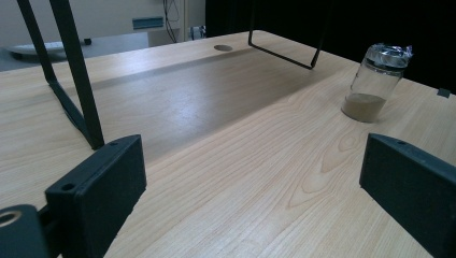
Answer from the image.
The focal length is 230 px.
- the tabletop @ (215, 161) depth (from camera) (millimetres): 322
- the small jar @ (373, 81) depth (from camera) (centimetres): 40.5
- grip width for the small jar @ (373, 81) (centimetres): 6.8
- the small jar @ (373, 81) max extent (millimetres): 138
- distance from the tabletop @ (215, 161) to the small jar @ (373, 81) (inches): 12.2
